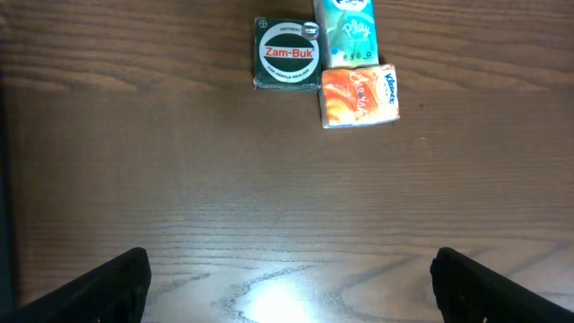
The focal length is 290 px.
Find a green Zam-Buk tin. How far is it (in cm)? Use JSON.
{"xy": [288, 59], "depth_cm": 27.0}
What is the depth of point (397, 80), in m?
0.309
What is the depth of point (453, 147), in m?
0.319
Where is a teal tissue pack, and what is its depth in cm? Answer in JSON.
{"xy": [345, 16], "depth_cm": 26.8}
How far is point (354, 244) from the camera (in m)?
0.308
